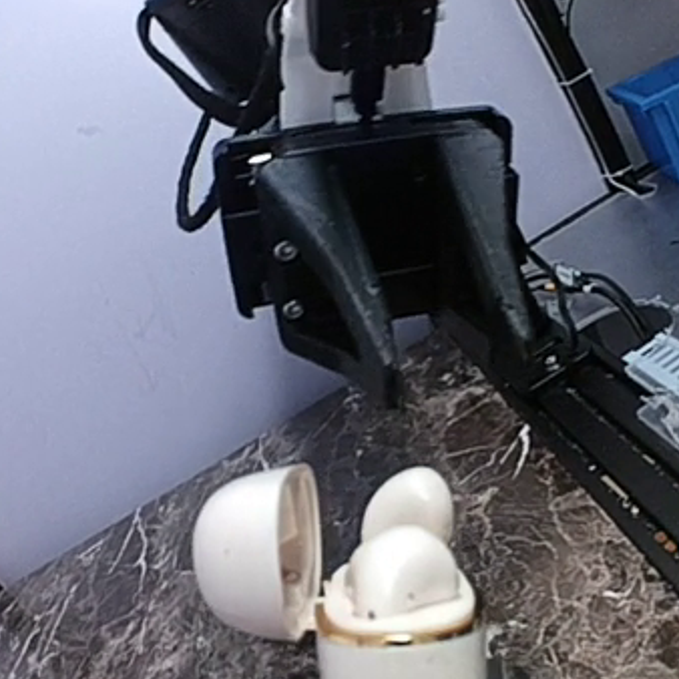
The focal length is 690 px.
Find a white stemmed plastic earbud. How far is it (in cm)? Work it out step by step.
Pixel: (400, 573)
Edges: (345, 587), (451, 555)
Size in the image = sqrt((451 - 345)**2 + (587 - 555)**2) = 111 px
True size ~ 1.4 cm
Distance = focal length * true size / size in the image = 690 * 1.4 / 111 = 8.7 cm
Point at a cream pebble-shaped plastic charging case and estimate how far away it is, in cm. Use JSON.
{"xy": [396, 627], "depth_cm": 7.6}
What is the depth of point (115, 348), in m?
0.774
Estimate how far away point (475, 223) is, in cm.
18.6
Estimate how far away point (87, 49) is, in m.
0.667
